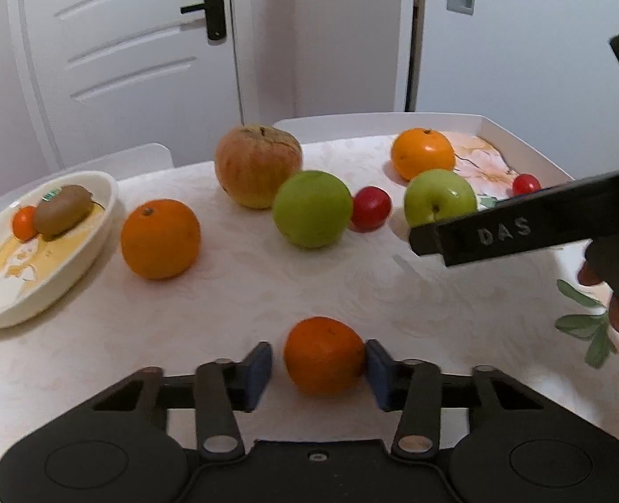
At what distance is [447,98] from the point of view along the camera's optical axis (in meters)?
0.420

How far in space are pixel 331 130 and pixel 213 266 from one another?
0.683 feet

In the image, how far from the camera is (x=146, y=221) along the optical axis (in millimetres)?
193

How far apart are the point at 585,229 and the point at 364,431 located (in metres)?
0.126

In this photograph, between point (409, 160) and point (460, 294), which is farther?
point (409, 160)

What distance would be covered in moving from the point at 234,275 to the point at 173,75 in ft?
3.516

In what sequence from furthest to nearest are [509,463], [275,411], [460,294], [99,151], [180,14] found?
[99,151] > [180,14] > [460,294] > [275,411] > [509,463]

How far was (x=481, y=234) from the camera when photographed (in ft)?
0.401

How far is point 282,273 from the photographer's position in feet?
0.700

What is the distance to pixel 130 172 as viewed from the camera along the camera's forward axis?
12.35 inches

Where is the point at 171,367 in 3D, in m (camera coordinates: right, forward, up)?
(-0.076, 0.161, -0.062)

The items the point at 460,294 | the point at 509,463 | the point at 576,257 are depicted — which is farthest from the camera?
the point at 576,257

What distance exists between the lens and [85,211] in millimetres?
261

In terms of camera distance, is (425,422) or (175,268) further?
(175,268)

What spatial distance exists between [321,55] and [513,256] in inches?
26.89

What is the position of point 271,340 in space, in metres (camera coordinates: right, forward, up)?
(-0.021, 0.175, -0.048)

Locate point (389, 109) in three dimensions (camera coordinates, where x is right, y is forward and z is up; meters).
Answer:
(0.112, 0.433, 0.205)

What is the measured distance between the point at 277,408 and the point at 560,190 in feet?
0.502

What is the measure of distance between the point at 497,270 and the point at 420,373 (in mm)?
157

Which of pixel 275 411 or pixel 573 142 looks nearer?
pixel 275 411

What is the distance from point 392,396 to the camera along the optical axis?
9.6cm

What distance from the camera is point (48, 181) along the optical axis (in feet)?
0.931

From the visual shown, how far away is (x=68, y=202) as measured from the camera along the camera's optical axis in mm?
240
